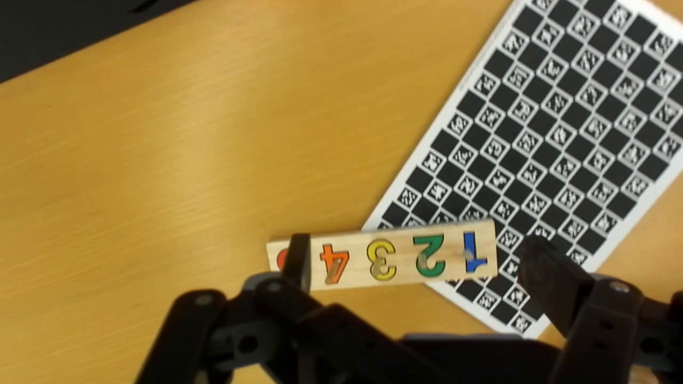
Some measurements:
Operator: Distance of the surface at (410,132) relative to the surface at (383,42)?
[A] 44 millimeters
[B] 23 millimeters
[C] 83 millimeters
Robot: C
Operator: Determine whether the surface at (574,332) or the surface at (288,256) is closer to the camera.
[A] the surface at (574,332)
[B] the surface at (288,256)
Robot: A
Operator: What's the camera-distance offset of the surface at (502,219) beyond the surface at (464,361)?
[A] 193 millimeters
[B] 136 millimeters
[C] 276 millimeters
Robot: C
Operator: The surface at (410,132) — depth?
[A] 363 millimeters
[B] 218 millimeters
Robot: A
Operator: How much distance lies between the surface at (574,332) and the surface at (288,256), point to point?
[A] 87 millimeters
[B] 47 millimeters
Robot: A
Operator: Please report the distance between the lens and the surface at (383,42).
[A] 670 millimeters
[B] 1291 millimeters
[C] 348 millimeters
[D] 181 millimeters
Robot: C
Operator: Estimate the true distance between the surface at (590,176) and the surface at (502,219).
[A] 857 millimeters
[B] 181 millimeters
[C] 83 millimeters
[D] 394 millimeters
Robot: C
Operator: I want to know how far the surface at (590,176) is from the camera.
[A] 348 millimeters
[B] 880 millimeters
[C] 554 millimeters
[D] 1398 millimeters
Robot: A
